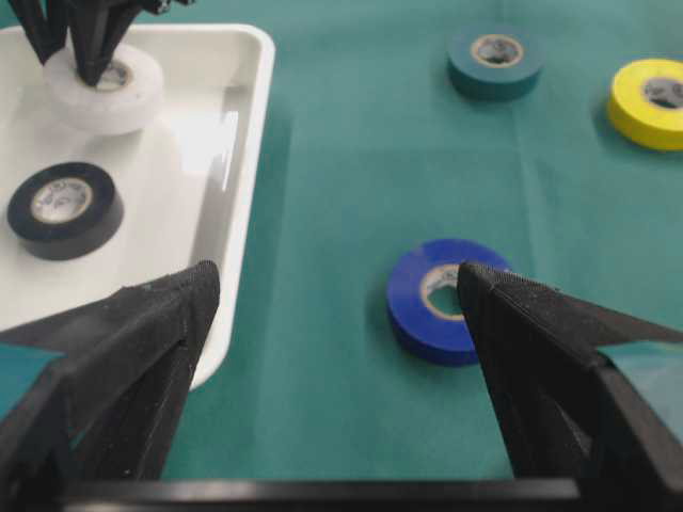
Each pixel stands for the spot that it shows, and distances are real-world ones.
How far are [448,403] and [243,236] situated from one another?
0.479ft

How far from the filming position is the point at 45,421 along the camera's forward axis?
88mm

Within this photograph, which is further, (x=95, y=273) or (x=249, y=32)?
(x=249, y=32)

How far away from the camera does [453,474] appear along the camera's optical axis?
13.44 inches

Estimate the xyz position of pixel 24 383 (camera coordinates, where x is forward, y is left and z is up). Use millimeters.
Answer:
(91, 41, -18)

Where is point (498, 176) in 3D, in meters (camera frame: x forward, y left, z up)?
(0.458, -0.113, 0.050)

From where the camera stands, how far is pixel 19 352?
98 millimetres

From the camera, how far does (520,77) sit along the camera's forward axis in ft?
1.606

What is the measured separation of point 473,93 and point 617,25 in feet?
0.499

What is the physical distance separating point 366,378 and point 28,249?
226mm

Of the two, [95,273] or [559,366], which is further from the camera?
[95,273]

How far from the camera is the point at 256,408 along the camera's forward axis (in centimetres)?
36.8

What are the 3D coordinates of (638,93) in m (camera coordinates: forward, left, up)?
(0.476, -0.217, 0.111)

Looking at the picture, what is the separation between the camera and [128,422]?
0.130 metres

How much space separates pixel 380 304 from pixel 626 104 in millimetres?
232

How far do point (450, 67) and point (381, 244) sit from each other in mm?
168

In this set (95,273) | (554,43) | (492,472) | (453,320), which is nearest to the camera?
(492,472)

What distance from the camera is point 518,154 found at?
47.0cm

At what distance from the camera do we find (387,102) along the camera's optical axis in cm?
50.6

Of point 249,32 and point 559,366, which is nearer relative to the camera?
point 559,366

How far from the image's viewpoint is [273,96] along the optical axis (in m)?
0.515

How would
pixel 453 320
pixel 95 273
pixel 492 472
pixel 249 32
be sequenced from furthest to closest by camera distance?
pixel 249 32
pixel 95 273
pixel 453 320
pixel 492 472

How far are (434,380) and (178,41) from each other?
1.021 feet
